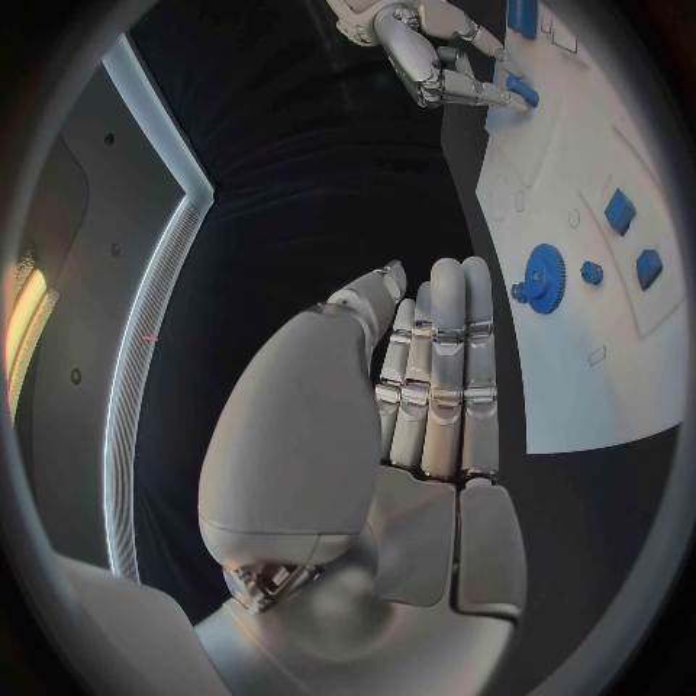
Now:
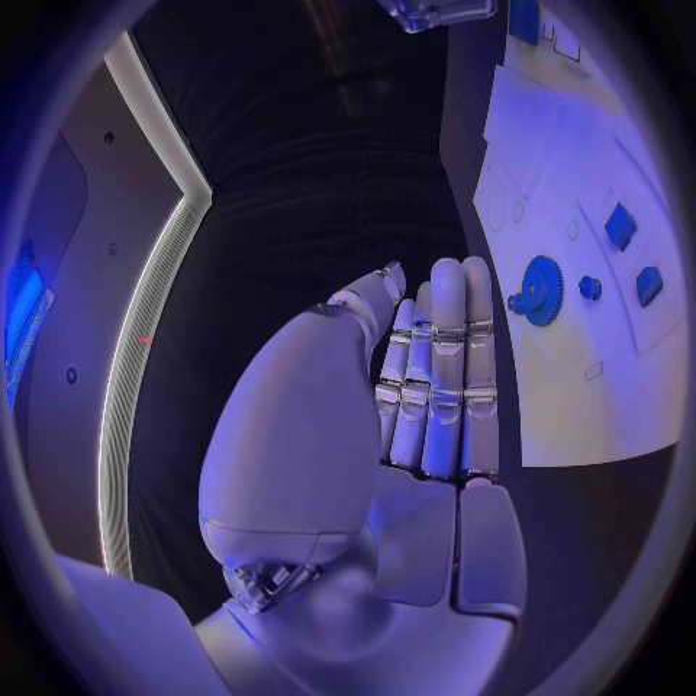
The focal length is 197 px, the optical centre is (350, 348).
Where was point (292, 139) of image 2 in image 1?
[292, 136]
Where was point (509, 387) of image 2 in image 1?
[513, 376]
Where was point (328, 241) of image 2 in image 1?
[331, 236]
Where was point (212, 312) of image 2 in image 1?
[216, 309]
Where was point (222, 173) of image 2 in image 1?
[223, 171]
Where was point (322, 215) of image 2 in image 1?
[324, 210]
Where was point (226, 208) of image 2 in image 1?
[228, 206]
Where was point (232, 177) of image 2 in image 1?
[233, 175]
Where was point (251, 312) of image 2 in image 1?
[255, 308]
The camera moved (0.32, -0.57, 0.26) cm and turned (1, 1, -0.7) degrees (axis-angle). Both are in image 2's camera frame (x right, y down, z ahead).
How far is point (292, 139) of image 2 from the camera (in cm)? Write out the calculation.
Match in image 1: (292, 136)
Lens distortion: too large to triangulate
Estimated depth ≈ 94.5 cm
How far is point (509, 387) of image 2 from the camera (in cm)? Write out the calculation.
Match in image 1: (513, 376)
Lens distortion: too large to triangulate
Estimated depth ≈ 22.6 cm
